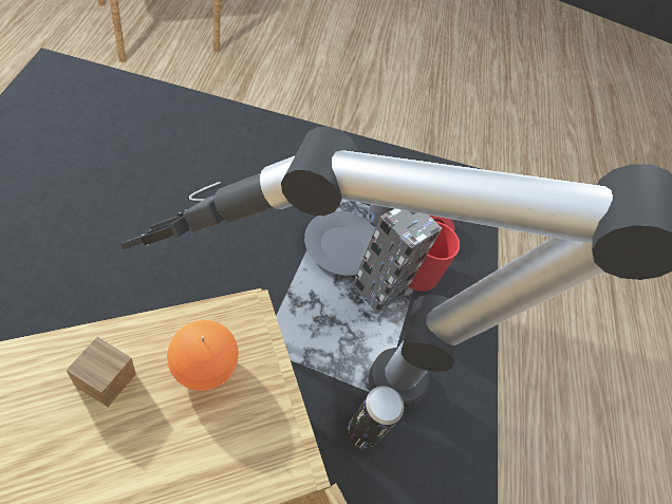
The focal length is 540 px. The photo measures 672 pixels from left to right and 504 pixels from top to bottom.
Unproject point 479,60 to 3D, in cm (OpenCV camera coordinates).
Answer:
(69.3, -92.6, 262.3)

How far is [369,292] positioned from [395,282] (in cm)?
7.6

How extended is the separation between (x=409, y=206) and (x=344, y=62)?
1994 mm

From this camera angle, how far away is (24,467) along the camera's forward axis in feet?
1.67

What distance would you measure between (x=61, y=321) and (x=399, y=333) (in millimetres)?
551

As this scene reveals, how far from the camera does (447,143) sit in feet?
7.34

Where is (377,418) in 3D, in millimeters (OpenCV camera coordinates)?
(55, 221, 718)

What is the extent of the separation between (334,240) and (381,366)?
27.3 centimetres

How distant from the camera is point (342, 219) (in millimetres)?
1056

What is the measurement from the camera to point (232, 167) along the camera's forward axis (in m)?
1.09

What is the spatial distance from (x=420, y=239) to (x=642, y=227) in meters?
0.38

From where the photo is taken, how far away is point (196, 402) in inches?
22.55

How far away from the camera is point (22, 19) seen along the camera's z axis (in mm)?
2168

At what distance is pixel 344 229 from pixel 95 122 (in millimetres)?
548

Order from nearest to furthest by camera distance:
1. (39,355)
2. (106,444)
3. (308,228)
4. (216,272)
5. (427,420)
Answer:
(106,444)
(39,355)
(427,420)
(216,272)
(308,228)

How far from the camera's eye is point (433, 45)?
2.62 m

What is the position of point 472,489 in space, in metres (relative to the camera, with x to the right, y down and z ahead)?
(0.207, 0.360, 0.822)

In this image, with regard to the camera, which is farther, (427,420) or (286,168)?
(427,420)

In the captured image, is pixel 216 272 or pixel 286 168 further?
pixel 216 272

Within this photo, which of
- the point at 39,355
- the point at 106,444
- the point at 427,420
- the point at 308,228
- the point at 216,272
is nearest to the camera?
the point at 106,444

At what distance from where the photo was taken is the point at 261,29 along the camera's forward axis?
243.4cm

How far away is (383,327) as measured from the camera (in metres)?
0.95
